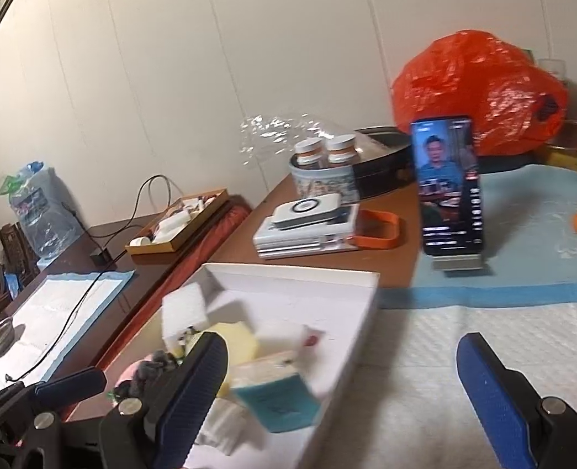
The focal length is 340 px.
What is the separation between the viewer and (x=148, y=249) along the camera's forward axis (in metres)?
0.851

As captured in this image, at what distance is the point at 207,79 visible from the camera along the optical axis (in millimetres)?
864

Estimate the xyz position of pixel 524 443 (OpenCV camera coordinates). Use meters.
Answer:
(0.052, 0.049, 0.053)

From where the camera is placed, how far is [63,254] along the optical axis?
1.196 metres

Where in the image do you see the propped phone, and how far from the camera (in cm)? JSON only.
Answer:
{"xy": [448, 185], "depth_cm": 35.3}

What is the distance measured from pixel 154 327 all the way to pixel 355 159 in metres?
0.418

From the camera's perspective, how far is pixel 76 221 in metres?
1.467

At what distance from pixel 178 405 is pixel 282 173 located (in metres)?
0.891

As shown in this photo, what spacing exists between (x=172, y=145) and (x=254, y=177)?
1.006ft

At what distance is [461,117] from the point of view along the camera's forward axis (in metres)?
0.337

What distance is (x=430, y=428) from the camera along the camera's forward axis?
0.688 feet

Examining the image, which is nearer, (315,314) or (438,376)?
(438,376)

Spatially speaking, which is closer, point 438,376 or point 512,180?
point 438,376

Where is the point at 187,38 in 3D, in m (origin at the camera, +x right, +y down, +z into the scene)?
(-0.303, -0.544, 0.815)

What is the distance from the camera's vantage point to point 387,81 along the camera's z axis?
70.1 cm

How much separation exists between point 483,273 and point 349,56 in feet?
1.951

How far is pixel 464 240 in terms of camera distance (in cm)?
35.0

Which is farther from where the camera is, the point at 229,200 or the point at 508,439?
the point at 229,200
